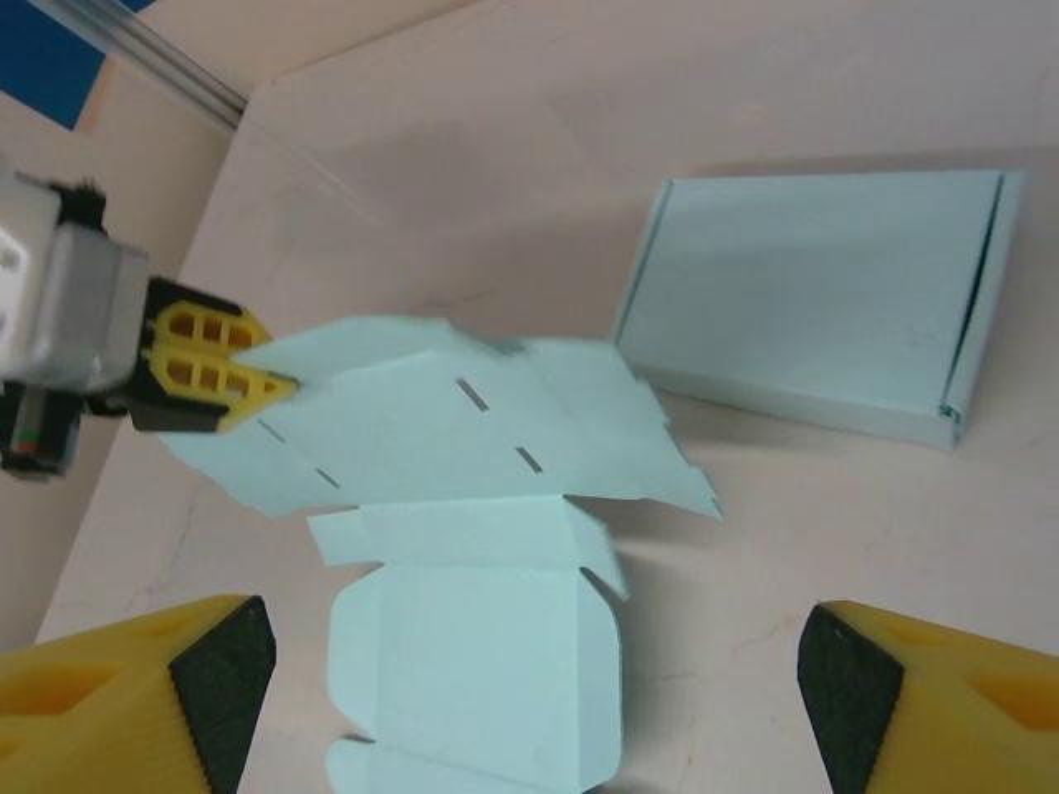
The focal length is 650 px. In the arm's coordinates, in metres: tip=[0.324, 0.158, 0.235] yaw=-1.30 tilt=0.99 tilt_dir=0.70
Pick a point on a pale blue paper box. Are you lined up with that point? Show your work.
Pale blue paper box: at (829, 301)
Where the gripper would land if lowered straight down: (823, 657)
Gap right in the picture ≈ 0.031 m
Gap up in the picture ≈ 0.137 m
Picture right, in the arm's axes = (cos(yaw), sin(yaw)) = (cos(-1.30), sin(-1.30)) = (0.267, -0.964)
Picture up, in the arm's axes = (-sin(yaw), cos(yaw)) = (0.964, 0.267)
Move = gap right × picture right + gap up × picture up = 0.031 × (0.267, -0.964) + 0.137 × (0.964, 0.267) = (0.140, 0.007) m
Goal = tip + move = (0.324, 0.158) + (0.140, 0.007) = (0.464, 0.165) m
Distance to move = √(0.140² + 0.007²) = 0.140 m
Lined up (within 0.02 m)? 0.140 ≥ 0.02, so no
